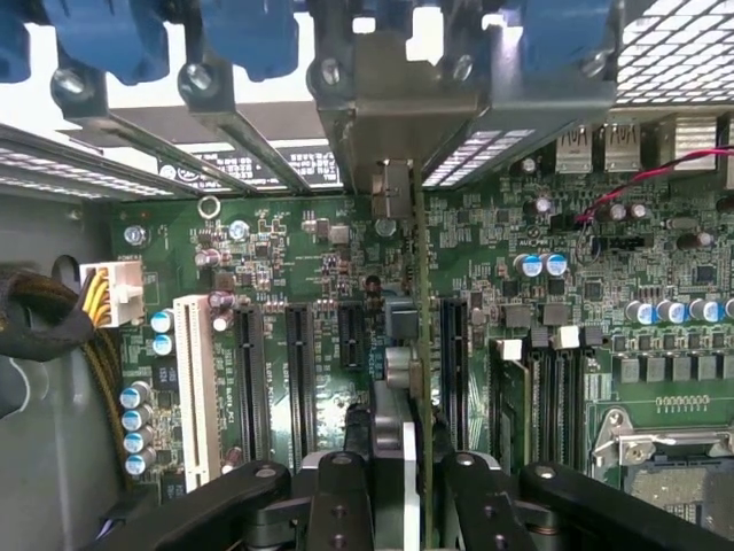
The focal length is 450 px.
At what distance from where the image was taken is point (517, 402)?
16.5cm

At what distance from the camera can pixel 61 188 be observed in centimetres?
13.8

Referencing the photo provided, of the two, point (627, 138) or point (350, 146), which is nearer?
point (350, 146)

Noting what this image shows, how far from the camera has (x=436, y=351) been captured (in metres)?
0.181

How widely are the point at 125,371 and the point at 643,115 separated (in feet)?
0.702

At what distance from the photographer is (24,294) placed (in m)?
0.132

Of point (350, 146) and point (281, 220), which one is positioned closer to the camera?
point (350, 146)

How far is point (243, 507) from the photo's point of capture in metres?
0.089

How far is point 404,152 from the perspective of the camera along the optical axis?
108mm

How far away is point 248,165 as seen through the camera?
124 millimetres

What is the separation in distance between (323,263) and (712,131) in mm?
143

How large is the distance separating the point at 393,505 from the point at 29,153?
11.3 centimetres

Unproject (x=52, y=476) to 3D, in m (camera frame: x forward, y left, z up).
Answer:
(0.152, 0.107, -0.067)

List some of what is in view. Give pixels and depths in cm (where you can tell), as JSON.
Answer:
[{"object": "gpu", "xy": [421, 343]}, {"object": "memory sockets", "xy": [551, 403], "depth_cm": 18.1}, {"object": "silver bracket", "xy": [390, 126], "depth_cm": 8.5}, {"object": "motherboard", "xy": [287, 263], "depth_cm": 18.0}]

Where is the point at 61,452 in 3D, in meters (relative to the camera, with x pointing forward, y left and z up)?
(0.157, 0.107, -0.061)

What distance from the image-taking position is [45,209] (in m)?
0.152

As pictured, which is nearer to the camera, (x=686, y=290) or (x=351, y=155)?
(x=351, y=155)

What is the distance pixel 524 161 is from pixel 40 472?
19.9 centimetres
